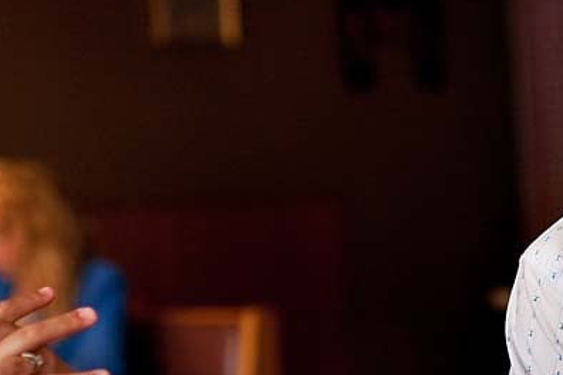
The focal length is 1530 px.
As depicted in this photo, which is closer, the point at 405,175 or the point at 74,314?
the point at 74,314

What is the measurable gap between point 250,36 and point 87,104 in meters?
0.79

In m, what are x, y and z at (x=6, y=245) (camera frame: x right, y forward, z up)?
(-0.69, 3.84, -0.15)

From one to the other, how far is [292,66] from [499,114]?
47.7 inches

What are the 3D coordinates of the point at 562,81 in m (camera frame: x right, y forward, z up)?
(0.84, 4.61, 0.32)

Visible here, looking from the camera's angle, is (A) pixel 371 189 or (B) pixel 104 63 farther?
(A) pixel 371 189

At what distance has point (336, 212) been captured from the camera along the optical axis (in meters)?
5.31

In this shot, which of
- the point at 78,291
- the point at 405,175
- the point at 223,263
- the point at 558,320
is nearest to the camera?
the point at 558,320

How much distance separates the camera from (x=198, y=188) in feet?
16.2

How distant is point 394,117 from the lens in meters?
5.67

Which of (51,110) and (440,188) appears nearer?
(51,110)

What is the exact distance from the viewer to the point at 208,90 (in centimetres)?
496

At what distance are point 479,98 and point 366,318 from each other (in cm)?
106

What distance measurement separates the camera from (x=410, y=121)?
573 cm

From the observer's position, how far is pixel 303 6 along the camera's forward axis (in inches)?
209

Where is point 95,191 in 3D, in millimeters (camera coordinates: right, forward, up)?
(-552, 4542, -11)

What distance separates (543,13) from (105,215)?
4.97ft

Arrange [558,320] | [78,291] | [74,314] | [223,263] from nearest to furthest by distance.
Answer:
[74,314]
[558,320]
[78,291]
[223,263]

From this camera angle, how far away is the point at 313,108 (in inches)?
210

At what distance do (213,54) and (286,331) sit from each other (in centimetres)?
95

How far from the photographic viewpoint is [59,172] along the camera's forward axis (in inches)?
174

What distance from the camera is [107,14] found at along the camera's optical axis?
15.1 feet

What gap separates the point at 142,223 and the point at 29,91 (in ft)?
1.79
